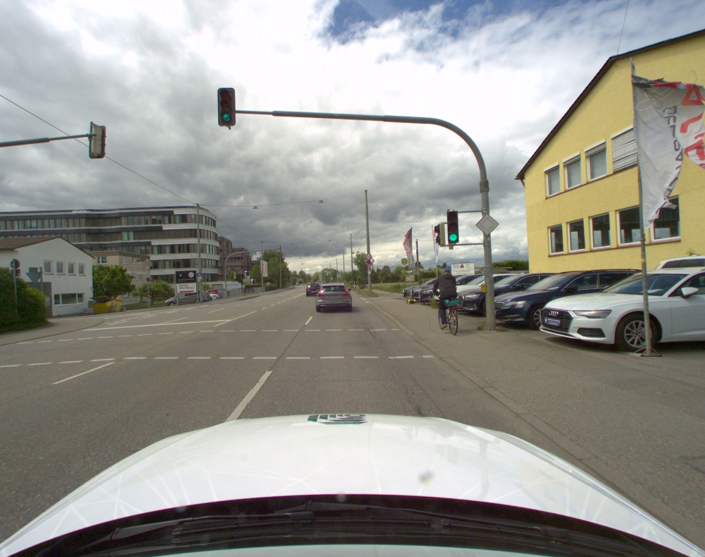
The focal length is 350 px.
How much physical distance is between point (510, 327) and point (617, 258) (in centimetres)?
1061

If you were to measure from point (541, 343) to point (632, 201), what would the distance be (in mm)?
12651

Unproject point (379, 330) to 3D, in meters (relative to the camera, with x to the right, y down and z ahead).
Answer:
(0.81, 1.62, 11.11)

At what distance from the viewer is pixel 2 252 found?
101ft

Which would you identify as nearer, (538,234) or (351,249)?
(538,234)

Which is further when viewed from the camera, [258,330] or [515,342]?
[258,330]

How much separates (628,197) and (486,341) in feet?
42.7

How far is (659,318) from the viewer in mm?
6452

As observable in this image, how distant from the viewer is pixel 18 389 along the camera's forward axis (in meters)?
5.09

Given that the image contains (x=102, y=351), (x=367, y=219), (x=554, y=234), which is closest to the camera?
(x=102, y=351)

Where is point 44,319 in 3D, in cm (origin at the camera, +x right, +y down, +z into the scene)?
(-1567, 204, 1695)

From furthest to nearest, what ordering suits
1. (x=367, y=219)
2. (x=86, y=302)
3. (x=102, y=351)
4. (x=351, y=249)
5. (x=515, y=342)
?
(x=351, y=249)
(x=86, y=302)
(x=367, y=219)
(x=102, y=351)
(x=515, y=342)

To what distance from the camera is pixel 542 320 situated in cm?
772

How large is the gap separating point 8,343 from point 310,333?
10350 millimetres

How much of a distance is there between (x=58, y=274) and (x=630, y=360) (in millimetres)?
47183

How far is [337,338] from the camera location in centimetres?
952

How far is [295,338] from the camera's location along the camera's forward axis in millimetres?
9650

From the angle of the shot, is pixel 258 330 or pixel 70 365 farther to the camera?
pixel 258 330

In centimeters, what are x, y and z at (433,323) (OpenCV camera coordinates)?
(256, 145, 1158)

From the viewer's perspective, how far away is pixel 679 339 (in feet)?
21.4

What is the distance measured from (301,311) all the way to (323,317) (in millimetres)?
2823

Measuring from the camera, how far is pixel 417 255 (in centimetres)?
2588

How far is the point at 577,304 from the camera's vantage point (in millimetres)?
6925
